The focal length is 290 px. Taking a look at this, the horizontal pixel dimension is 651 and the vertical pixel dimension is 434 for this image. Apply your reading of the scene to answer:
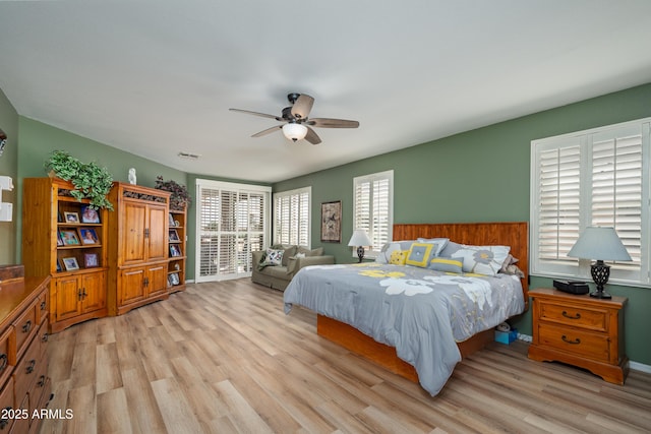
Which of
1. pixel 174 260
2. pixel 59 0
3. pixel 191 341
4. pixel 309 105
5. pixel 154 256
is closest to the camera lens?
pixel 59 0

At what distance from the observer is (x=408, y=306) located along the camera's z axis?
227 cm

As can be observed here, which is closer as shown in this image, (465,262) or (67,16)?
(67,16)

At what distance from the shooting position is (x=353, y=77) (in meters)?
2.57

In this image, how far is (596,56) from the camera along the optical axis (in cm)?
228

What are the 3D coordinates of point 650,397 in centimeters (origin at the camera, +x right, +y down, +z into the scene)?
(249, 139, 225)

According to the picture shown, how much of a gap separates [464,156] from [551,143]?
982 mm

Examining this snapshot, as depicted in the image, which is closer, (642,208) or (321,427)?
(321,427)

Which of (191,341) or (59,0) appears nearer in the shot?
(59,0)

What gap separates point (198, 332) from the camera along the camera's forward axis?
11.6 ft

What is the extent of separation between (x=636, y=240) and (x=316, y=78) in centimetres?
328

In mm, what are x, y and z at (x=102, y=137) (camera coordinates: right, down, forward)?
(-3274, -1163, 4305)

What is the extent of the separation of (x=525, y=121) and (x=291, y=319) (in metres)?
3.86

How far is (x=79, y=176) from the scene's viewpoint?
3.72m

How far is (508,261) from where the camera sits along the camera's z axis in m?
3.37

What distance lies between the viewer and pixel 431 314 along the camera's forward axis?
2162 mm

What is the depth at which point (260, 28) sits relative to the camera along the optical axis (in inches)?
77.0

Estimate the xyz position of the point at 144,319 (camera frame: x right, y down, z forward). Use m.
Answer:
(-2.48, 1.41, 4.04)

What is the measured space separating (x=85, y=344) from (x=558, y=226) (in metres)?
5.27

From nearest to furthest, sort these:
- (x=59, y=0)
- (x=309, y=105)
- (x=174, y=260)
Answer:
(x=59, y=0), (x=309, y=105), (x=174, y=260)

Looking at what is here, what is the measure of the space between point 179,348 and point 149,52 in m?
2.78

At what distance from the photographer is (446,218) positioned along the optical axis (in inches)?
167

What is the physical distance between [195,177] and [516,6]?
6.48 metres
